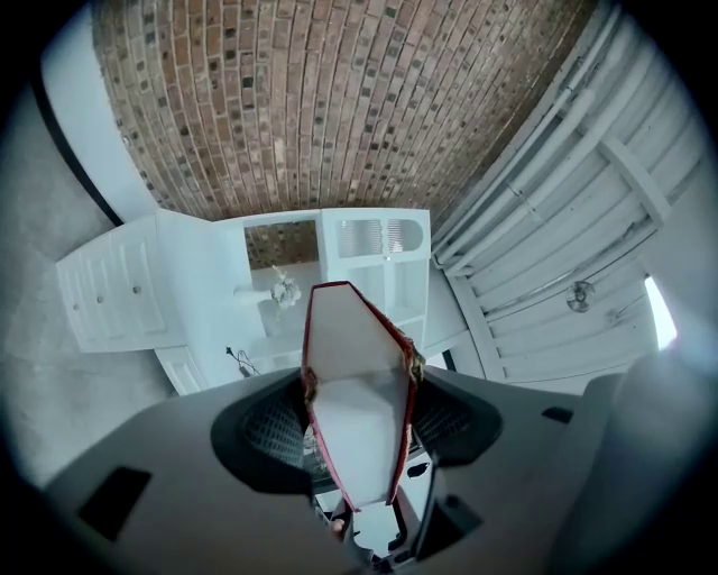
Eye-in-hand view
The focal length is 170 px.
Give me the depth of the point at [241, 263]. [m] 0.95 meters.
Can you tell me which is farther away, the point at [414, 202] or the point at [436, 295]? The point at [436, 295].
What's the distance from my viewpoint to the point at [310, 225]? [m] 1.27 meters.
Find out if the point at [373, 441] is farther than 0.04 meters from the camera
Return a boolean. True
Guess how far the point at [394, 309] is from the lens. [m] 1.32 meters.
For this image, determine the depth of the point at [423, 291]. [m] 1.20 meters.
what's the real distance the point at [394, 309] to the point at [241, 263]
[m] 1.14 meters.
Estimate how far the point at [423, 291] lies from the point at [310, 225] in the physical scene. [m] 1.01 meters.
